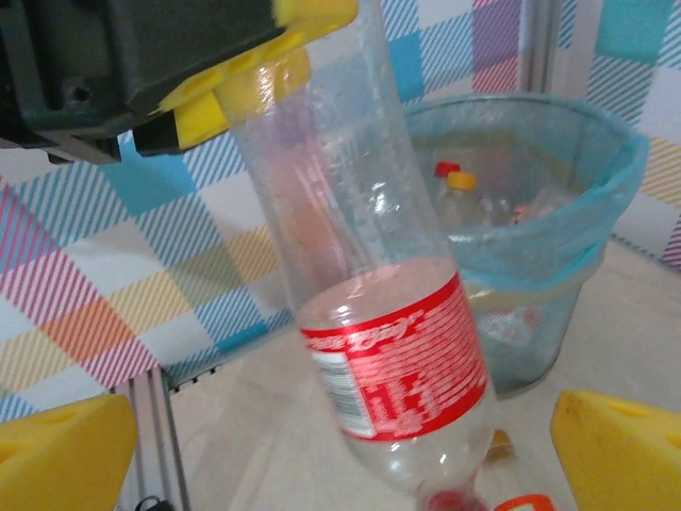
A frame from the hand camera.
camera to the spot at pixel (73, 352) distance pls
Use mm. 583 mm
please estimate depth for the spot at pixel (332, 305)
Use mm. 140 mm
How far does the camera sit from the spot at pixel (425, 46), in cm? 57 cm
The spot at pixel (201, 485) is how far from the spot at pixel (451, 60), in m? 0.66 m
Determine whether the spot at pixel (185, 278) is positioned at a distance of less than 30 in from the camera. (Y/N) Y
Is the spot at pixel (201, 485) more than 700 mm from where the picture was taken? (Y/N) N
